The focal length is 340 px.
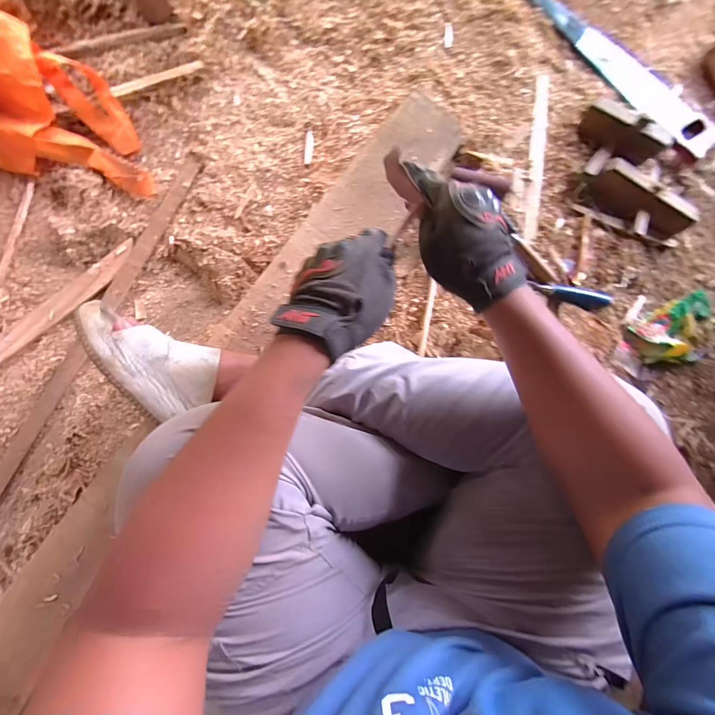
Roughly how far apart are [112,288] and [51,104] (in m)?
0.310

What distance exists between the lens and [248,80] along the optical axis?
63.9 cm

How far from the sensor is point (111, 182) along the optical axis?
1.916 feet

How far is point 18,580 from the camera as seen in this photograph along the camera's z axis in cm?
46.7

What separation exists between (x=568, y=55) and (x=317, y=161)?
0.538 metres

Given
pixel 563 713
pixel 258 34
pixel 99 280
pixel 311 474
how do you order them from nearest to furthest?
pixel 563 713 → pixel 311 474 → pixel 99 280 → pixel 258 34

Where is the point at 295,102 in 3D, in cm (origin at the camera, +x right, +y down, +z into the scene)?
(-11.7, -47.8, 64.0)

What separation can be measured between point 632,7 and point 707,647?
1.051 metres

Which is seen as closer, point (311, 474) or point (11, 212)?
point (311, 474)

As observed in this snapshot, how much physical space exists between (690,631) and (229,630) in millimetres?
350

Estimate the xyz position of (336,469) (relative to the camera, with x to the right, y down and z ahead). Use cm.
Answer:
(-2.4, 12.8, 39.1)

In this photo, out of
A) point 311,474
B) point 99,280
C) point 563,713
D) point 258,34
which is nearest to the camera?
point 563,713

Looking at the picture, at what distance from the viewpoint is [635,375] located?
1.973ft

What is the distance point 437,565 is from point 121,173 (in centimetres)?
78.5

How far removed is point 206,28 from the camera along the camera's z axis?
0.611 m

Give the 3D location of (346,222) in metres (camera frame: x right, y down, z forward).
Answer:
(-0.018, -0.217, 0.549)

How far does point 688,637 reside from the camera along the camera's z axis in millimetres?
209

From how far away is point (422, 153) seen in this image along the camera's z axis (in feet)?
1.895

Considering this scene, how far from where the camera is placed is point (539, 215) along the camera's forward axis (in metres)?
0.618

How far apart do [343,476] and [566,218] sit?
59.9 cm

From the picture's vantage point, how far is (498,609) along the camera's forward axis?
0.387 meters

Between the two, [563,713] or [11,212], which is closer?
[563,713]

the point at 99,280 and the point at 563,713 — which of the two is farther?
the point at 99,280
